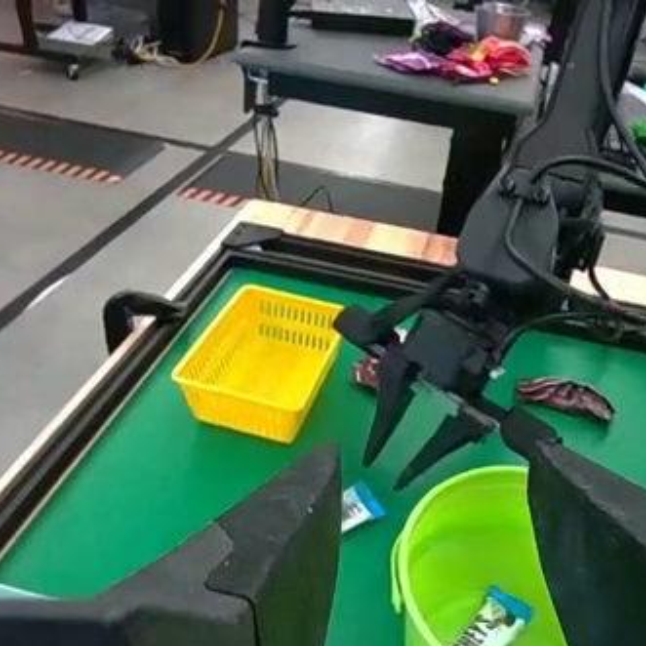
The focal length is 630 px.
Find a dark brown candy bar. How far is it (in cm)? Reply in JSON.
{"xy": [559, 393], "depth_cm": 61.7}
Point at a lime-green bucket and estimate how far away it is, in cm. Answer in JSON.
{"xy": [463, 549], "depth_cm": 41.4}
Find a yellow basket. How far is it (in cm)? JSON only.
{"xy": [250, 371], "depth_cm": 61.3}
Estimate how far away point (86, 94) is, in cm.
354.2
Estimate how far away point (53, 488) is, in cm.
48.2
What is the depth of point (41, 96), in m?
3.448
